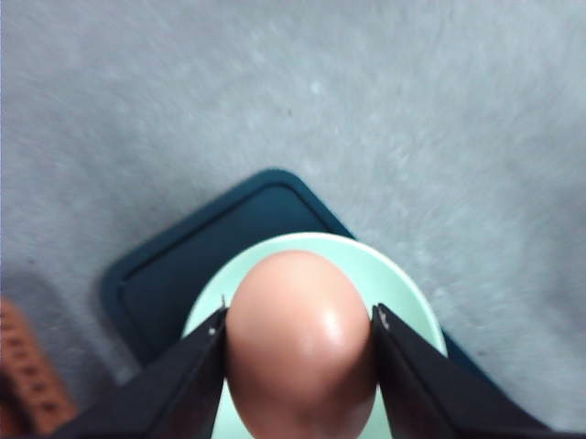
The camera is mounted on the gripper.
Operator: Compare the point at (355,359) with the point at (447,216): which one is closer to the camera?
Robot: the point at (355,359)
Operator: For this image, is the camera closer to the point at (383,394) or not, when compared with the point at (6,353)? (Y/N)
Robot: Y
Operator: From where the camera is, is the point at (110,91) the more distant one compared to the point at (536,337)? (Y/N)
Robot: Y
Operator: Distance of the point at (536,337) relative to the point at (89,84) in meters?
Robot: 0.408 m
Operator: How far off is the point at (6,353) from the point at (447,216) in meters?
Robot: 0.299 m
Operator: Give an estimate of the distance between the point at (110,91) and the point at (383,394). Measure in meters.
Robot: 0.348 m
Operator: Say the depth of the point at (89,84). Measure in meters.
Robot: 0.360 m
